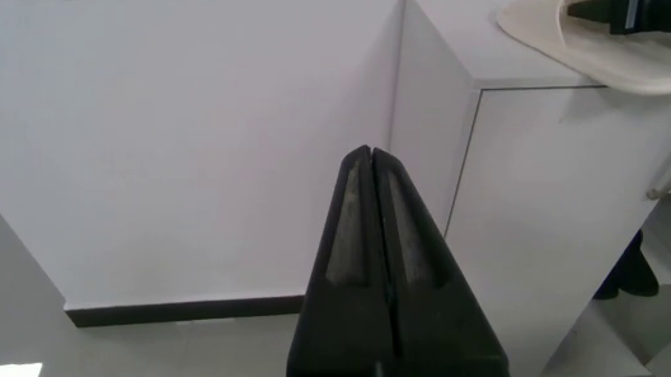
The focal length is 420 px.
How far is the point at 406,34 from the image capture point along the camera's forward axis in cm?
49.7

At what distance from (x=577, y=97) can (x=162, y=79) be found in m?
0.476

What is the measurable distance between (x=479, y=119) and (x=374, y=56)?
0.243 meters

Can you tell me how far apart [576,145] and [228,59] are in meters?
0.406

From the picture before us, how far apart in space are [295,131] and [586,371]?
673 millimetres

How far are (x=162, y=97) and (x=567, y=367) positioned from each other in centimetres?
82.1

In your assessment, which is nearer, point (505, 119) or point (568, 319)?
point (505, 119)

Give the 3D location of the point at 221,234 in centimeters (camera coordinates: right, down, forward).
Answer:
(-20.3, 8.1, 74.3)

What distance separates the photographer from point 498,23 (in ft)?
1.253

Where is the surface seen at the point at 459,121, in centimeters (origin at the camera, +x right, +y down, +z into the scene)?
(10.3, -5.6, 34.1)

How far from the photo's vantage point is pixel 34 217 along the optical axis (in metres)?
0.686

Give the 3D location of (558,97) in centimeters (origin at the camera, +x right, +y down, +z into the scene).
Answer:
(17.7, -7.3, 32.3)

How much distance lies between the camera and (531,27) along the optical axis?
1.194ft

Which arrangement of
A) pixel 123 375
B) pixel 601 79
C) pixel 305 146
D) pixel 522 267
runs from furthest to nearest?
pixel 123 375
pixel 305 146
pixel 522 267
pixel 601 79

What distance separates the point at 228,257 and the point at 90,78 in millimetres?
392

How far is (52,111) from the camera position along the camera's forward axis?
0.558 metres

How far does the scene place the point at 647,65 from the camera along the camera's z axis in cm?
31.6

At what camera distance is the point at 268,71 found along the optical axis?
541 mm

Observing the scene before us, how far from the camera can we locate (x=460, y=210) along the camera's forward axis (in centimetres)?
40.4

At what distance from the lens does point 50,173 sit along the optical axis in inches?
24.71

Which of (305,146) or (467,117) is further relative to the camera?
(305,146)

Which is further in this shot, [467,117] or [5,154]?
[5,154]

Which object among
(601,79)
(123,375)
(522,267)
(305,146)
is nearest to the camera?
(601,79)
